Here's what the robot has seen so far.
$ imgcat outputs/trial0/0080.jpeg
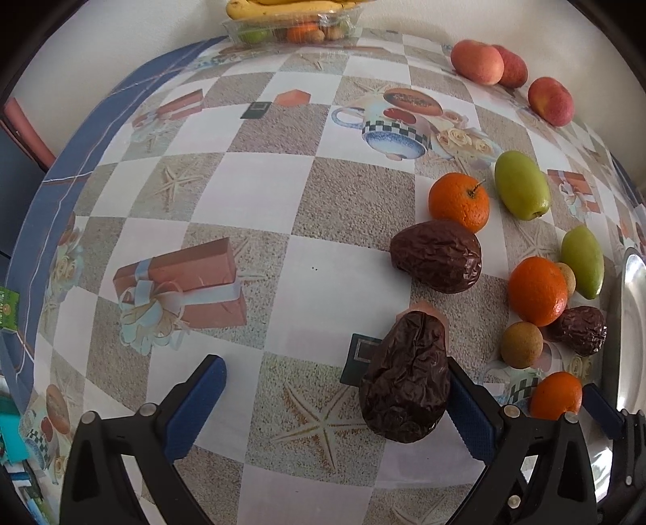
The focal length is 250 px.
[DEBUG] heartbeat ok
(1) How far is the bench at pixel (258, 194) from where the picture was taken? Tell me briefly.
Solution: About 13.9 centimetres.
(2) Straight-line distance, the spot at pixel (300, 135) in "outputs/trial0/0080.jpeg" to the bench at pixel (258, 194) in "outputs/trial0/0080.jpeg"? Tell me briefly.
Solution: Straight line: 5.8 centimetres.
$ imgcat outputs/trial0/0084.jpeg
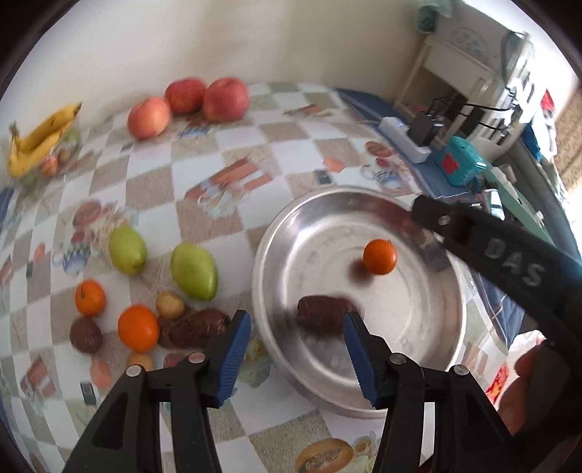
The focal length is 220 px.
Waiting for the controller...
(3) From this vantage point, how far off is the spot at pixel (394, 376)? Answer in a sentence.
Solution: It's 6.7 centimetres away.
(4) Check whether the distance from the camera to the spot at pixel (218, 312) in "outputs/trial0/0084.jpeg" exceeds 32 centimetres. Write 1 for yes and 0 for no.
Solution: 0
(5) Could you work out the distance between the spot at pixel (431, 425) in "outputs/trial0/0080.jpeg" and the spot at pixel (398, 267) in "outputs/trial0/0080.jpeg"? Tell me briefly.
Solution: Approximately 7.3 centimetres.
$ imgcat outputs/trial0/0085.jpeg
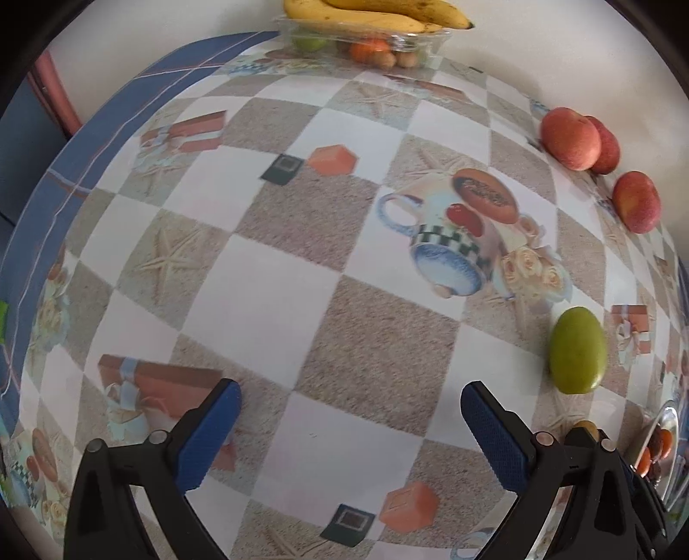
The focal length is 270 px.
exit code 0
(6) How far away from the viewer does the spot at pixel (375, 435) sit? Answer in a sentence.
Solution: It's 11.1 centimetres away.
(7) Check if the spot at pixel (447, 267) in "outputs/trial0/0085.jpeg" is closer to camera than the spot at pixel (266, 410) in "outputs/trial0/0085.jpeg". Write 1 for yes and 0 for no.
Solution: 0
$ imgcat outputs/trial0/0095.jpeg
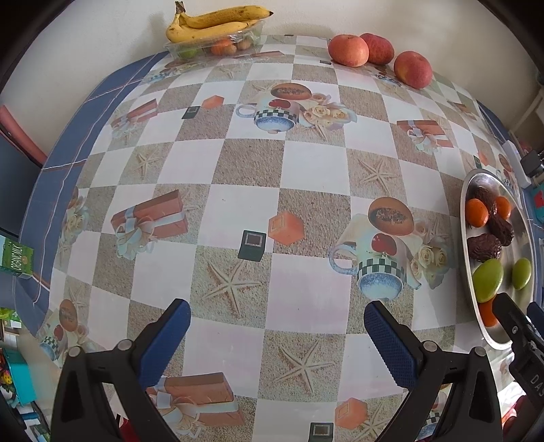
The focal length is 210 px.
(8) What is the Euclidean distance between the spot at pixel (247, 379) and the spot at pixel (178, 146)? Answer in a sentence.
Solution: My estimate is 25.2 centimetres.
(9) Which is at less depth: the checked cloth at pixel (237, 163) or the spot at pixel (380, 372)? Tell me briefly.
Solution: Should be the spot at pixel (380, 372).
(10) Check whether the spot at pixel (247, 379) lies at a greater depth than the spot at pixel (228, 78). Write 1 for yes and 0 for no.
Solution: 0
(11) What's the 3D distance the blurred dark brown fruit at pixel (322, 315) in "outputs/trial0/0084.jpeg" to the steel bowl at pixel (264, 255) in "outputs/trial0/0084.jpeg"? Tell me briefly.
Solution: Approximately 6.9 centimetres.
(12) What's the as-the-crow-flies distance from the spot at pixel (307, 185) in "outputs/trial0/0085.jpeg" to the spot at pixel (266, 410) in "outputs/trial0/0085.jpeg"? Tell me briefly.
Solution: Estimated: 12.5 centimetres.
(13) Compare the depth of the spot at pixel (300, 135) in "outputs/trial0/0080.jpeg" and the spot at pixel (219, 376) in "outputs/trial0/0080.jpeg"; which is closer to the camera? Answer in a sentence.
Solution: I'd say the spot at pixel (219, 376) in "outputs/trial0/0080.jpeg".
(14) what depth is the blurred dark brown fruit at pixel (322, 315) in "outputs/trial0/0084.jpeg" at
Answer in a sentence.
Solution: I'd estimate 18.0 centimetres.
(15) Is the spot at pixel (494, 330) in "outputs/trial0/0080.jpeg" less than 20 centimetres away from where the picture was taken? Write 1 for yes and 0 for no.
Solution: 1
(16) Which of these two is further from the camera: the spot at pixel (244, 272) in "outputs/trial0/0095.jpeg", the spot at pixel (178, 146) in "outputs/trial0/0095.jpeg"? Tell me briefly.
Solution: Farther: the spot at pixel (178, 146) in "outputs/trial0/0095.jpeg"
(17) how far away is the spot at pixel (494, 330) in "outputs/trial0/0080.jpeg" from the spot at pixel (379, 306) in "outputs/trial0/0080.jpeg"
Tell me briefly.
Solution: Around 7.0 centimetres.
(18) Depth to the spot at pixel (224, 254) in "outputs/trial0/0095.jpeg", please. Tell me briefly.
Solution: Depth: 17.3 centimetres.
